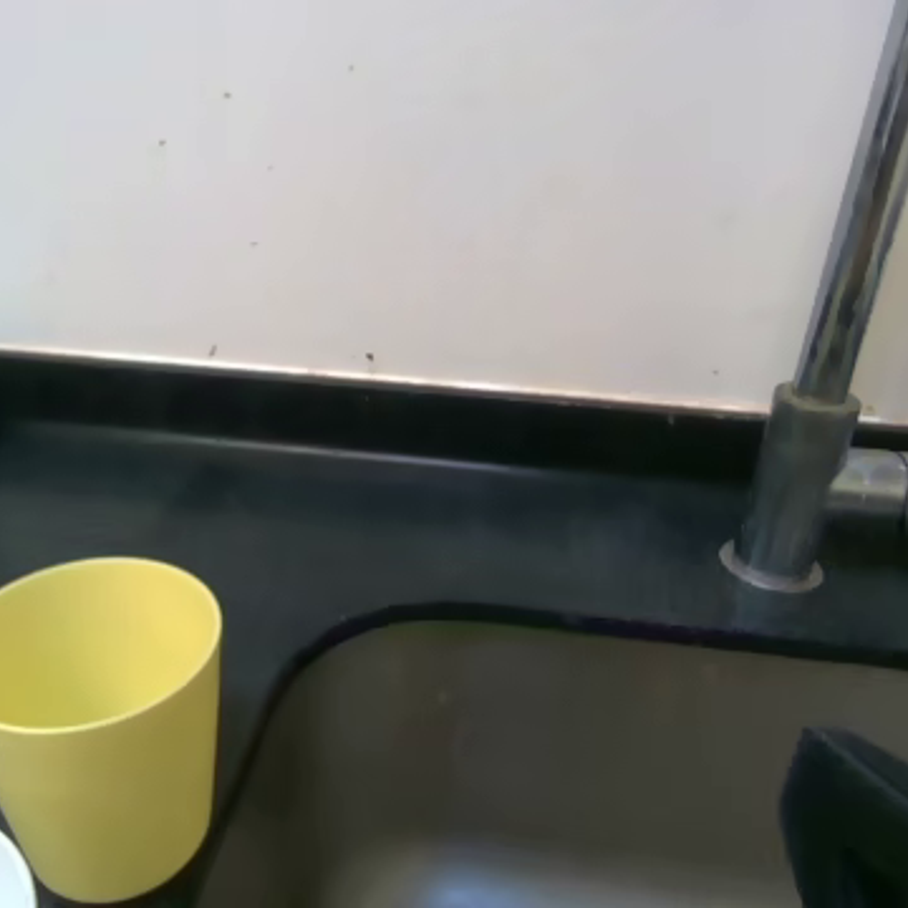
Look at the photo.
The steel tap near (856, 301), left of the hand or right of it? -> right
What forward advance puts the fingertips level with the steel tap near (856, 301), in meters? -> 0.266
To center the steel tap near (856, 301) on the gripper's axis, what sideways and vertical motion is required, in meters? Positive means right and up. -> [0.191, -0.027]
